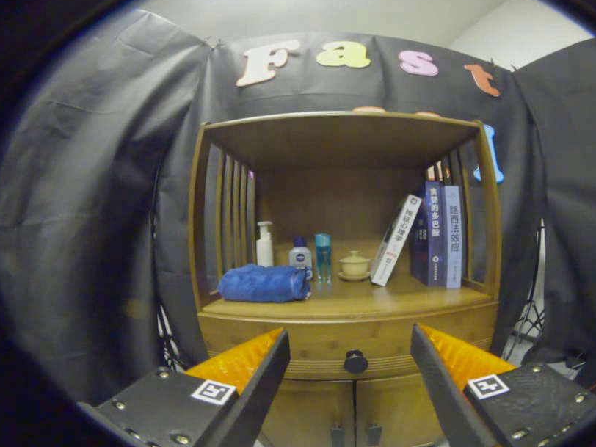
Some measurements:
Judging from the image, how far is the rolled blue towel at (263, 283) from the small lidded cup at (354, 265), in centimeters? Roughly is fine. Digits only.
26
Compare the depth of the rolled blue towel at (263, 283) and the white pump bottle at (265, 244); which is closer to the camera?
rolled blue towel
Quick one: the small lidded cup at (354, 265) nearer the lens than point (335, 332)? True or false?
False.
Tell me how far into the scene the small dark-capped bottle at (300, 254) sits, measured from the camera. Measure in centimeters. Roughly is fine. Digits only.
64
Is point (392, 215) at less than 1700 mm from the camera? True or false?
True.
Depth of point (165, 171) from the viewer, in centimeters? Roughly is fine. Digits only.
76
